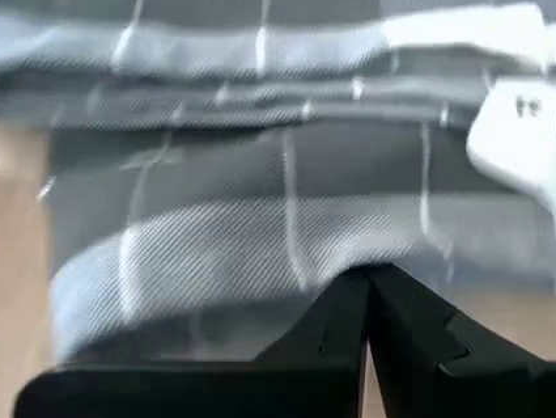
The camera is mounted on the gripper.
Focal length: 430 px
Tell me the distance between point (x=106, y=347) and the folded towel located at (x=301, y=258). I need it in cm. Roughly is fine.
4 centimetres
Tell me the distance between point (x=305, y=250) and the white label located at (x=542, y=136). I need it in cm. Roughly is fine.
6 centimetres
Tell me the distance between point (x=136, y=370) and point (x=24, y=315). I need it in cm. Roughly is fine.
10 centimetres
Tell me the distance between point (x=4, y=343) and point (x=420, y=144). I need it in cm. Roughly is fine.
12 centimetres
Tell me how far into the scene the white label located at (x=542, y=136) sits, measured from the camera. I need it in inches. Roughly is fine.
4 inches
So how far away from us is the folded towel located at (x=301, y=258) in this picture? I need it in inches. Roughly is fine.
4 inches
